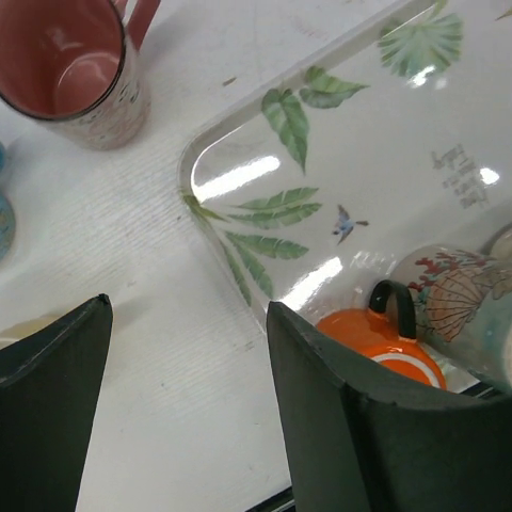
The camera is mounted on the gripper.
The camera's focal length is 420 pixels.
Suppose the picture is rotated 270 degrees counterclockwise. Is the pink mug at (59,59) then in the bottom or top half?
top
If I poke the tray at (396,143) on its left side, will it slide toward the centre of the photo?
no
